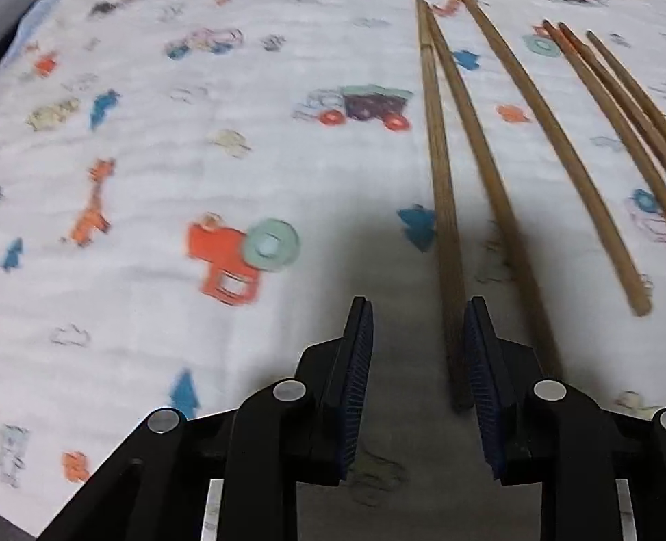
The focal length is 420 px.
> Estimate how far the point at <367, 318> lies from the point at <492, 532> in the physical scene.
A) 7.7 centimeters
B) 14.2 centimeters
A
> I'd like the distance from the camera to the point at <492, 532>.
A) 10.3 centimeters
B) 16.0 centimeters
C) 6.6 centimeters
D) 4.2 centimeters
A
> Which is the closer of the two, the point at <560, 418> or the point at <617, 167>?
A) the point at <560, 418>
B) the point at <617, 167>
A
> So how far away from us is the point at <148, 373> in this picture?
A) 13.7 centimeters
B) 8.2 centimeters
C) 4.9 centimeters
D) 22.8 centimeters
A
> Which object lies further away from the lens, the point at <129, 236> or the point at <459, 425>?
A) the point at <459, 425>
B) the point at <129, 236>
B
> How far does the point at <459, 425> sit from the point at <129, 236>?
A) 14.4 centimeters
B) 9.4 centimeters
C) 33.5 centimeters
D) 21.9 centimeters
A
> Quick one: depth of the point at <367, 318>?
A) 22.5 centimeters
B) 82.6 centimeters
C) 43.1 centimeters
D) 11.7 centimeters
D
